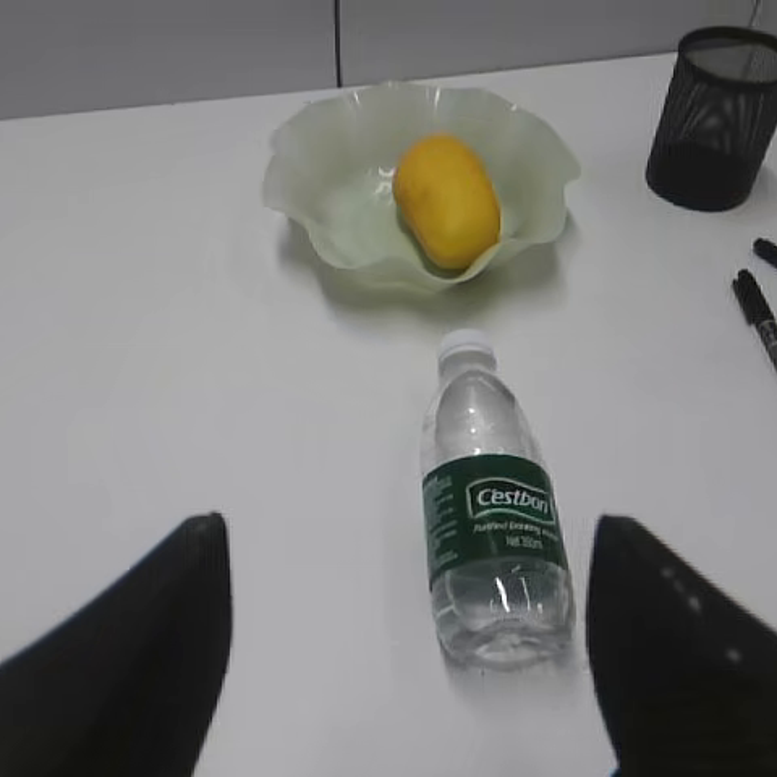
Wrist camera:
side shift to align with the bottle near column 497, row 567 ... right 4.2 cm
tool tip to the white cap along axis ... 30.5 cm
the mango offset from fingertips along pointing direction ... 41.7 cm
